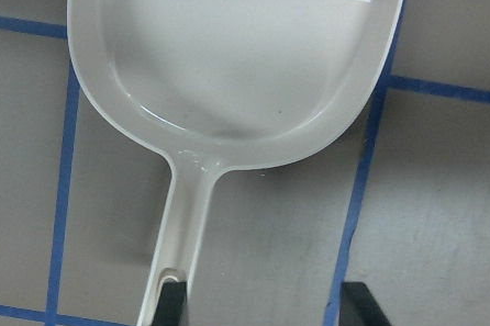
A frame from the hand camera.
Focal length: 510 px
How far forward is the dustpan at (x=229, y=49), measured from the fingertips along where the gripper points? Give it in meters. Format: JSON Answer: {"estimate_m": 0.257}
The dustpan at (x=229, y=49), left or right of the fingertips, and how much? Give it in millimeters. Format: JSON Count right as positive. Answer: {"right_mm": -18}
